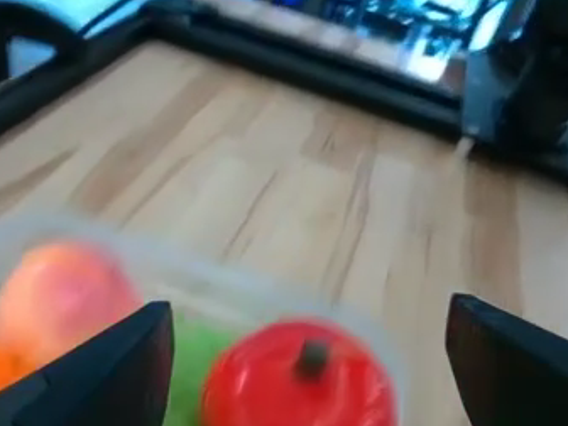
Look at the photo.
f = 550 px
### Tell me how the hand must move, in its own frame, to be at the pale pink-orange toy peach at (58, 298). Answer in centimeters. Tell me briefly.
You'd move 7.6 cm left, 2.8 cm down and 6.4 cm forward.

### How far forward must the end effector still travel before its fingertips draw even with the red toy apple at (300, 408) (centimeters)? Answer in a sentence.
Looking down the gripper's axis, the fingertips are behind the red toy apple at (300, 408) by 2.2 cm.

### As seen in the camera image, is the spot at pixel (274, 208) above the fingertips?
Yes.

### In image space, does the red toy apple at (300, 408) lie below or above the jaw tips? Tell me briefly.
The red toy apple at (300, 408) appears below the jaw tips in the picture.

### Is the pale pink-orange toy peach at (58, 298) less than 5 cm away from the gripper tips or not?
No

